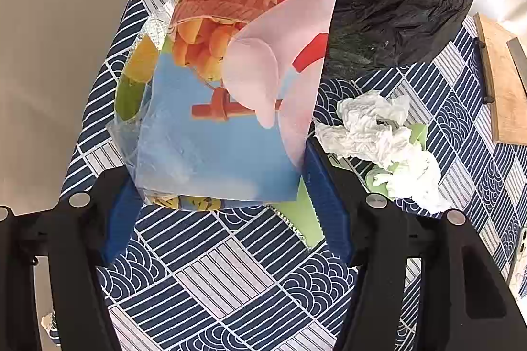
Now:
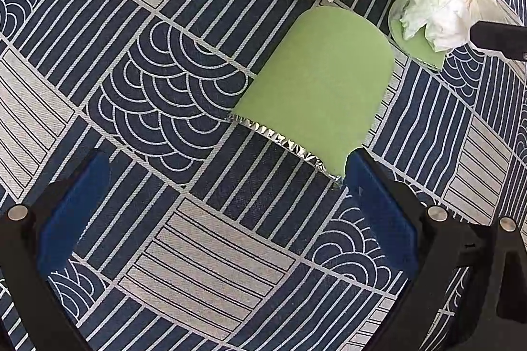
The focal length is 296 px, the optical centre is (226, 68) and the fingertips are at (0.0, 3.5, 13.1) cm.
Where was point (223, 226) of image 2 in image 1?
[245, 256]
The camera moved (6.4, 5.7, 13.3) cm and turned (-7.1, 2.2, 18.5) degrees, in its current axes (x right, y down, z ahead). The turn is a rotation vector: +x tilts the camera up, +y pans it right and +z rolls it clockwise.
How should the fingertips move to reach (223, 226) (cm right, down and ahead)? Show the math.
In image 1: (245, 256)
Lens distortion: too large to triangulate
Estimated depth ≈ 13.9 cm
Right of the camera ≈ -0.1 cm
Down from the camera ≈ 8.3 cm
From the fingertips = (right, down, depth) - fingertips = (-0.1, 8.3, 13.9) - (0.0, 3.5, 13.1) = (-0.1, 4.8, 0.8) cm
Is that point where the fingertips would close? no
